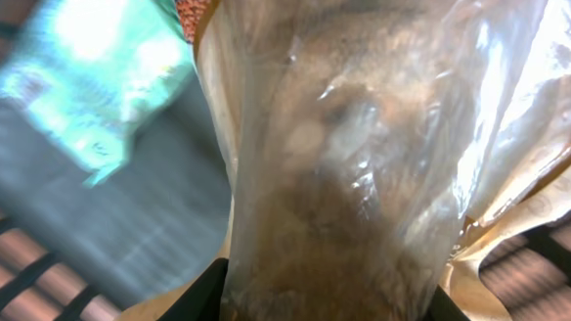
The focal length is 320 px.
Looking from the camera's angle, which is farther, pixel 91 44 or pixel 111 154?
pixel 111 154

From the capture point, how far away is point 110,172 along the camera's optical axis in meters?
0.214

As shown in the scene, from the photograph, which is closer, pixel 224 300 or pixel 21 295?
pixel 224 300

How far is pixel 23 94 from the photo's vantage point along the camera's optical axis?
17.8 centimetres

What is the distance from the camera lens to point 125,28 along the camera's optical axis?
151 mm

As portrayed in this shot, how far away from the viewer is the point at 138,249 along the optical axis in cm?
23.2

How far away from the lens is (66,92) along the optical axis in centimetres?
17.2

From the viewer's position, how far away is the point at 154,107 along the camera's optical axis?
177 millimetres

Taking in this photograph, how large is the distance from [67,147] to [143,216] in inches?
2.59

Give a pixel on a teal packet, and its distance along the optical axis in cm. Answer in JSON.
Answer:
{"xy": [88, 74], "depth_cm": 16.5}

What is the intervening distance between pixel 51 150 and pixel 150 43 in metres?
0.119

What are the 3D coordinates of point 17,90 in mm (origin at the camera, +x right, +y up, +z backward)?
(-148, 38, -178)

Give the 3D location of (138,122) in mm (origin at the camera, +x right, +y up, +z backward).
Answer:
(-83, 21, -181)

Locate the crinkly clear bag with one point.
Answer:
(373, 162)

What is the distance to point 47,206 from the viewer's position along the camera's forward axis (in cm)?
22.5

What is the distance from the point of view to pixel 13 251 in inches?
8.10

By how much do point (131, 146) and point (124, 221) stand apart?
0.058 meters

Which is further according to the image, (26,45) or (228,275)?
(26,45)

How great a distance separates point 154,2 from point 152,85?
0.040 meters
